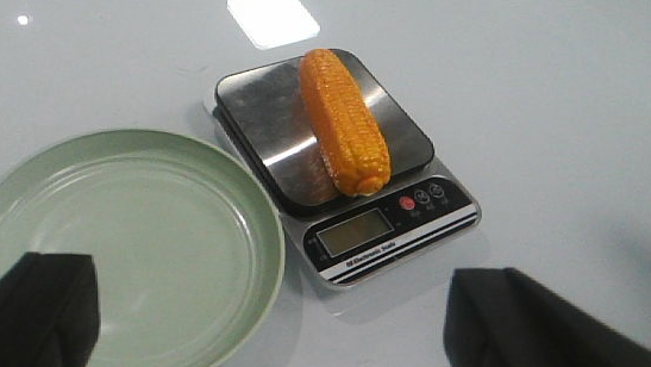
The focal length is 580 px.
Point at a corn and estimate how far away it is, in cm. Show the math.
Pixel: (346, 131)
Edges: (315, 133), (369, 111)
Size in the image = √((369 - 315)² + (133 - 111)²) = 58 px
Actual size ≈ 4.1 cm
Distance from the camera = focal length · actual size / size in the image = 580 · 4.1 / 58 = 41.0 cm
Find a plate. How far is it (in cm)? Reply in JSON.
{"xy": [180, 230], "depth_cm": 40.6}
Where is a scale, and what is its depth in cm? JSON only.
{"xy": [349, 238], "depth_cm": 40.3}
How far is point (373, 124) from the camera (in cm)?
40.3
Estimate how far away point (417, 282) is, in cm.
41.9
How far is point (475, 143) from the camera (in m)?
0.52
